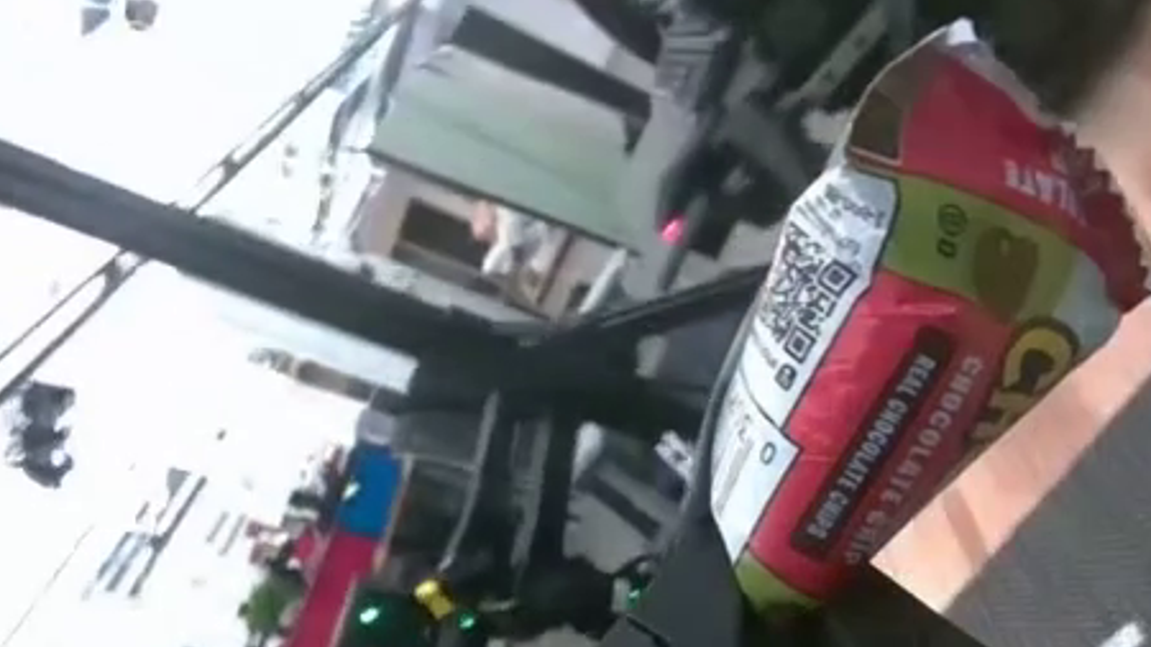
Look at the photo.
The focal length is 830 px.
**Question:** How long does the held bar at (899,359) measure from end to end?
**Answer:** 4.7 cm

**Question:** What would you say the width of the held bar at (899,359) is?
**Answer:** 2.8 cm

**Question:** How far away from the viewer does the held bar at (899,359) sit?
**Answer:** 7.5 cm

